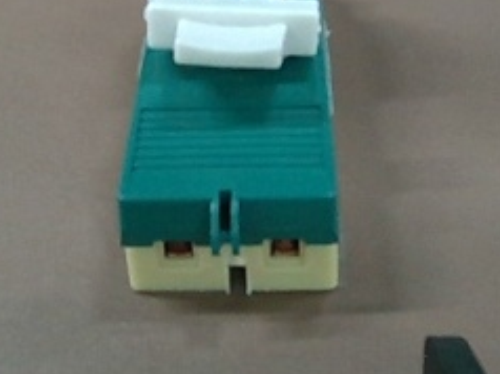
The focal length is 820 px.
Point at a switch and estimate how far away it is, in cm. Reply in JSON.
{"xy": [227, 133], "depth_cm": 16.9}
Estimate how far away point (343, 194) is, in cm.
19.4
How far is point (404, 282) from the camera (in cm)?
17.3
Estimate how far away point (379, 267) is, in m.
0.176
